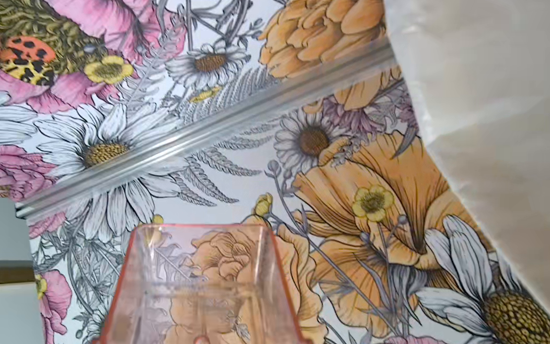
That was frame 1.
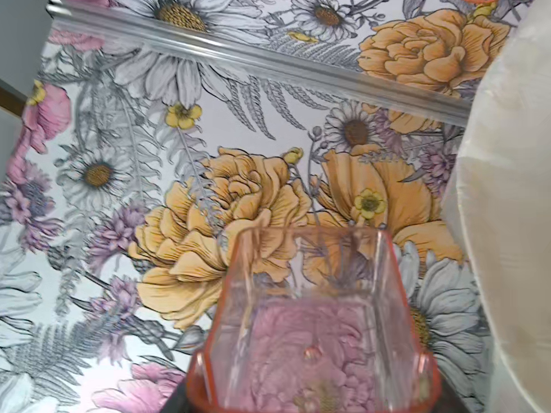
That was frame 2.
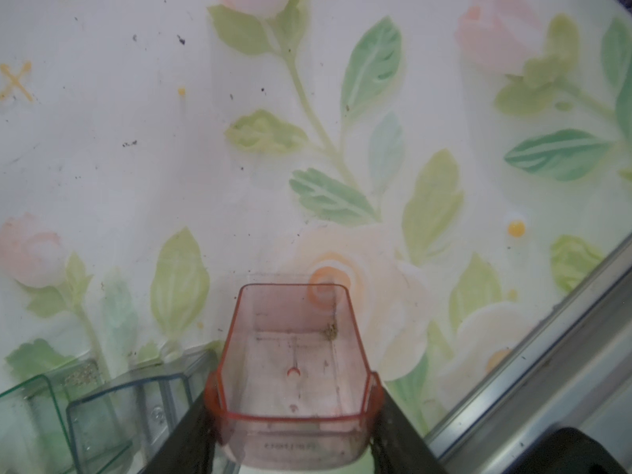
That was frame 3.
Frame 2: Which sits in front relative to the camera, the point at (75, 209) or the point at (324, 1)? the point at (324, 1)
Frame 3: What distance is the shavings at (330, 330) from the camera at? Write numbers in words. one hundred thirty-nine millimetres
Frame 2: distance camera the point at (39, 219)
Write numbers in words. seven hundred thirty-seven millimetres
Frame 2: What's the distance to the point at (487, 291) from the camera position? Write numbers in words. two hundred fifty-seven millimetres
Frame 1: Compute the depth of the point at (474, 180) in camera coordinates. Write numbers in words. one hundred ninety-six millimetres
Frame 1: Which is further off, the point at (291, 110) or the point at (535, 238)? the point at (291, 110)
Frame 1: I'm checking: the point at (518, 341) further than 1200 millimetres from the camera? no
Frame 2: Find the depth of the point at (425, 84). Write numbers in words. seven hundred thirty-four millimetres
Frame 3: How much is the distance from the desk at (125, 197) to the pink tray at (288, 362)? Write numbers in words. one hundred twenty-two millimetres
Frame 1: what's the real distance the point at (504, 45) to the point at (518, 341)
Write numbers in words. five hundred forty millimetres
